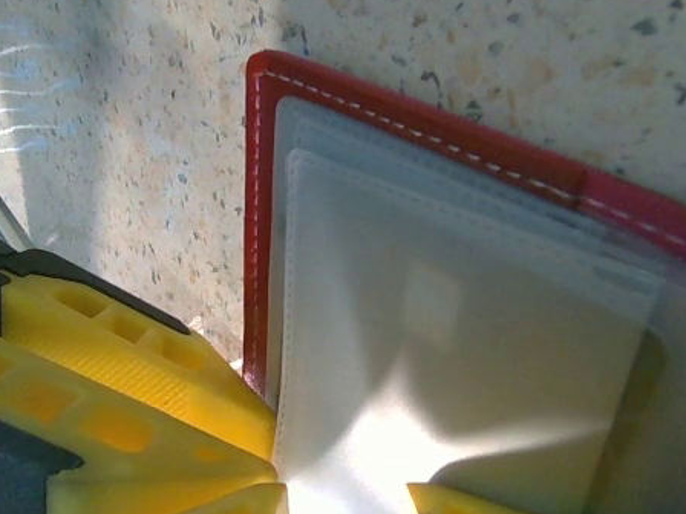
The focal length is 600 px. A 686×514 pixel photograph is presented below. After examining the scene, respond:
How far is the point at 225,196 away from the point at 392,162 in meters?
0.061

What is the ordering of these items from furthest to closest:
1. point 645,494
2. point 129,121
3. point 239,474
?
point 129,121 > point 239,474 > point 645,494

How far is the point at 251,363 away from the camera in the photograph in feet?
0.413

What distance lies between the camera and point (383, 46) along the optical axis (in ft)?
0.273

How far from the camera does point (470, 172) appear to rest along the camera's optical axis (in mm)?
71

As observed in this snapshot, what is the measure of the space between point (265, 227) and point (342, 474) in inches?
1.81

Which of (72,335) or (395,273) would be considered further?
(72,335)

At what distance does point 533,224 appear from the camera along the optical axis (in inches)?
2.58

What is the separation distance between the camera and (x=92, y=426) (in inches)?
3.34

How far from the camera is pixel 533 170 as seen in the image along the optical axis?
66mm

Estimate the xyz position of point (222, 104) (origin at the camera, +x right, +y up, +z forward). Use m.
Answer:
(-0.024, 0.030, 0.121)

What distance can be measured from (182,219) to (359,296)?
79 millimetres

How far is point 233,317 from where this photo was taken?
0.144m

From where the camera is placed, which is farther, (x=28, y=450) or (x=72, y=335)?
(x=72, y=335)

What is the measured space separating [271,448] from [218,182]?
5.8 centimetres

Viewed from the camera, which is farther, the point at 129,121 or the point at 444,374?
the point at 129,121

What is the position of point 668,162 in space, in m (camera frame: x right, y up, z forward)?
(0.031, 0.009, 0.058)

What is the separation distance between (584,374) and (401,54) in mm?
47

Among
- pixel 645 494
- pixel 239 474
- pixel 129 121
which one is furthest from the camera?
pixel 129 121

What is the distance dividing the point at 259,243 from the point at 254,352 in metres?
0.026

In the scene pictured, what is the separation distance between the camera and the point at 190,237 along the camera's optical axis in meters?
0.152

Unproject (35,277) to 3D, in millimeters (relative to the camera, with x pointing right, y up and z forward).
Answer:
(-62, -4, 120)

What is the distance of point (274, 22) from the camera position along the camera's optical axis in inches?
3.97
